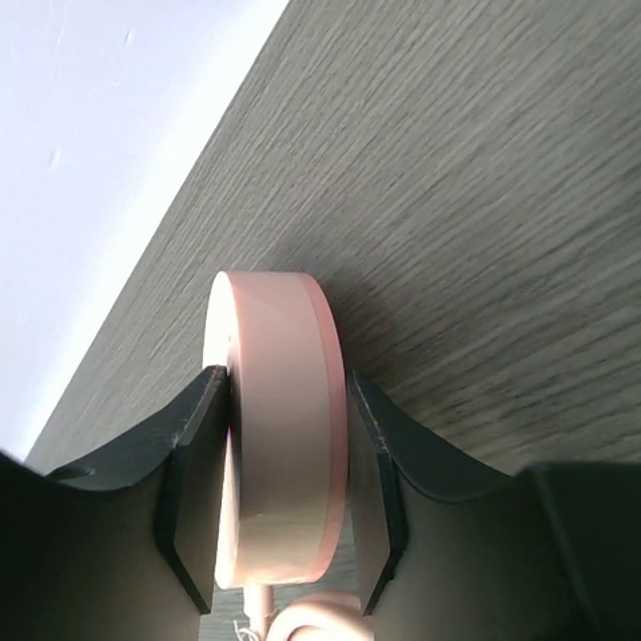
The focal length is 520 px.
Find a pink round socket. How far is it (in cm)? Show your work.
Location: (271, 326)
Opposite edges: (268, 273), (286, 582)
Size in pixels = sqrt((286 - 268)^2 + (582 - 273)^2) = 310 px
Physical size: about 8.6 cm
Depth = focal length * physical size / size in pixels = 520 * 8.6 / 310 = 14.4 cm
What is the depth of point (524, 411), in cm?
13.2
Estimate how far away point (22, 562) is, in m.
0.042
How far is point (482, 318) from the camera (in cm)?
14.0
